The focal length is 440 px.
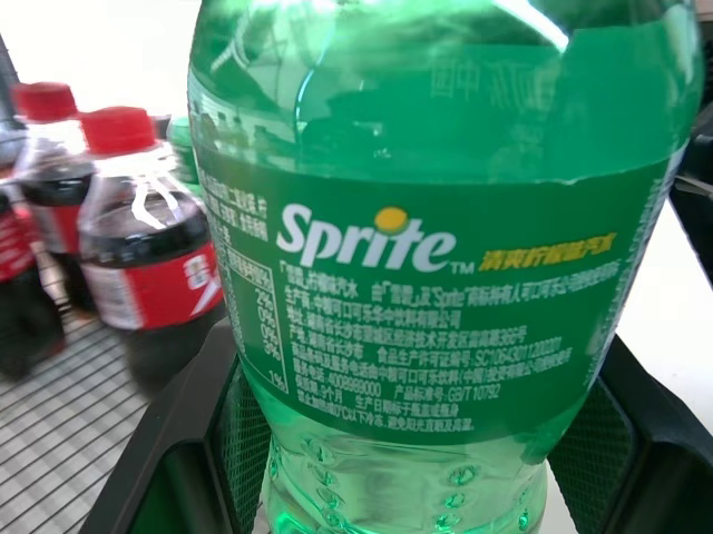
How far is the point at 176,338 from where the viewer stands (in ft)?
0.694

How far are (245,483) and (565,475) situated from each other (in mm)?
53

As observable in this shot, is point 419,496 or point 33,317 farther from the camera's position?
point 33,317

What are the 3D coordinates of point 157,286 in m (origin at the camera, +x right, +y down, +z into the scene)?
(-0.088, 0.008, 0.196)

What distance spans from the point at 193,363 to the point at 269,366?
1.8 cm

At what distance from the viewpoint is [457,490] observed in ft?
0.212

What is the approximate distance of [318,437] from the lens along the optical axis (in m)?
0.061

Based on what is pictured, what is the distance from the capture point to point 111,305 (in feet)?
0.664

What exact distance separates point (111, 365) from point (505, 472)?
281mm

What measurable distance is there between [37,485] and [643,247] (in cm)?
26.7

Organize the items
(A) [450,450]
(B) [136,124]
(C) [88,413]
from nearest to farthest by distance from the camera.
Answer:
(A) [450,450] → (B) [136,124] → (C) [88,413]

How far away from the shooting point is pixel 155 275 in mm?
194

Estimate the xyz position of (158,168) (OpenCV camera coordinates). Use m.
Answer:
(-0.088, -0.045, 0.195)

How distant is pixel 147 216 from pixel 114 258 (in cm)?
2.4

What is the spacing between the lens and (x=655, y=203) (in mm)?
52

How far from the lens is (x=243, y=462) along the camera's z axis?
6.8 centimetres

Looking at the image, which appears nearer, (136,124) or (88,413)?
(136,124)

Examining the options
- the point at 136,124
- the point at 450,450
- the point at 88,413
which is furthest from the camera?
the point at 88,413

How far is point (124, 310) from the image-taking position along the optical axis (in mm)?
202

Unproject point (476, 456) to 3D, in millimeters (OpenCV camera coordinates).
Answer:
(17, 26, 60)

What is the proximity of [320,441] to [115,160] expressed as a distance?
0.575 feet

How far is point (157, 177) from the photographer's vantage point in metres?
0.196
